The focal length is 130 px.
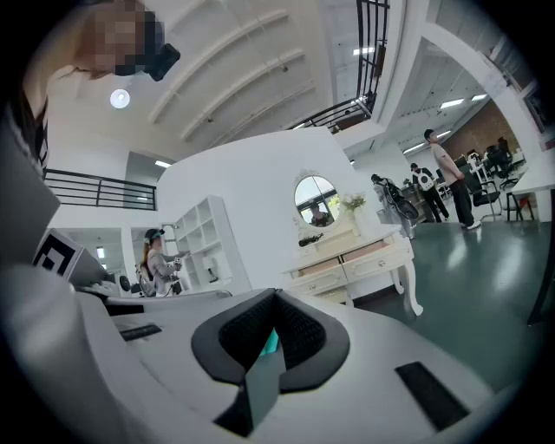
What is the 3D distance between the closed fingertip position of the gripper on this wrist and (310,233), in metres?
1.26

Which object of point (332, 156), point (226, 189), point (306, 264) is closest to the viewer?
point (306, 264)

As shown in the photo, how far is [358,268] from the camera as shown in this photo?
617 millimetres

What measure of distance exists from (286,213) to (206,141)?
5677 millimetres

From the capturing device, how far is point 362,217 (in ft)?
2.93

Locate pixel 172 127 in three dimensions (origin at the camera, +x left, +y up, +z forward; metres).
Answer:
(4.122, 3.693, 3.577)

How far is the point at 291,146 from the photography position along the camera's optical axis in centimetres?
143.5

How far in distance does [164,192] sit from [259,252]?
2943mm

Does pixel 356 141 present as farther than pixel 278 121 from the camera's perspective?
No

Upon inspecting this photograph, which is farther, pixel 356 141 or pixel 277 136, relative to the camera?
pixel 356 141

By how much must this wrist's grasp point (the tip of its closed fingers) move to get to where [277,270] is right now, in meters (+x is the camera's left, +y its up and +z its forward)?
(-0.006, -0.515, 1.342)

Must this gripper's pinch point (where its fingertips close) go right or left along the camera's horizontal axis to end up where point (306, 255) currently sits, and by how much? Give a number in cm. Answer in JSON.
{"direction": "right", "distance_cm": 28.1}

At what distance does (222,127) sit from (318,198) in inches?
215.42

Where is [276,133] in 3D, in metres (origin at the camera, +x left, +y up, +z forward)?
(0.024, 1.169, 1.530)

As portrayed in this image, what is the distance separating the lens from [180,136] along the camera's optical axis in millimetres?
4105

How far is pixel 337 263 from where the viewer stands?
2.849ft

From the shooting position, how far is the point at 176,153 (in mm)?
4485

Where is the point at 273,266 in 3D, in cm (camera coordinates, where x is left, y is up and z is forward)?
(5.2, -52.3, 147.3)

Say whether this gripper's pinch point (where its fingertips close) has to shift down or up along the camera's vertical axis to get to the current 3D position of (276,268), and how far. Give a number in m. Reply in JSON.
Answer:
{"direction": "down", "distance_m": 0.486}

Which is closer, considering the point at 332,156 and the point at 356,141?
the point at 332,156

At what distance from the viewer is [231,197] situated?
1.74m

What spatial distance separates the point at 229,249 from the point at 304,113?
5816 millimetres

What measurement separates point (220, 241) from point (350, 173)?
1642mm

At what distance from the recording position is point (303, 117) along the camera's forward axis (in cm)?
448.0

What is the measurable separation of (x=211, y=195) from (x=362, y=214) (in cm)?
174.7

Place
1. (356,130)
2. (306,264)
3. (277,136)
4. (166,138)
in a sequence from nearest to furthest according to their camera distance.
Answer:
1. (306,264)
2. (277,136)
3. (356,130)
4. (166,138)

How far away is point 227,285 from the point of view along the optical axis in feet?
4.33
